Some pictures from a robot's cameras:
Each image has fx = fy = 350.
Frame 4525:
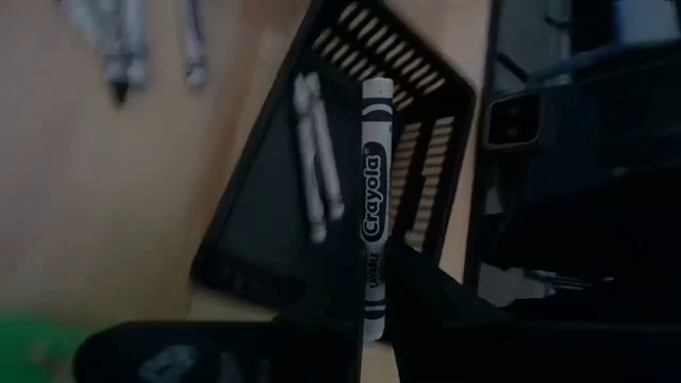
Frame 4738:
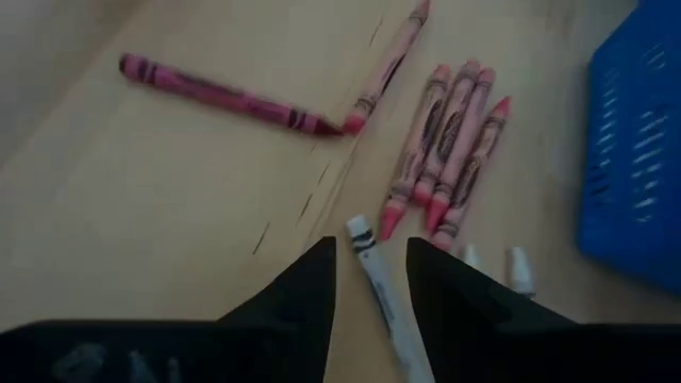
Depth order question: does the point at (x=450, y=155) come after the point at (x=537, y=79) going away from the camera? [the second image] no
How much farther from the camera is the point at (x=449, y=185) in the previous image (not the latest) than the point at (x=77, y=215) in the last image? 7.2 cm
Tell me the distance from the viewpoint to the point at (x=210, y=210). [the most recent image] 12.9 cm
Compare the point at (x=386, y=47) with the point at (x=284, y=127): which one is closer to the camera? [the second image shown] the point at (x=284, y=127)
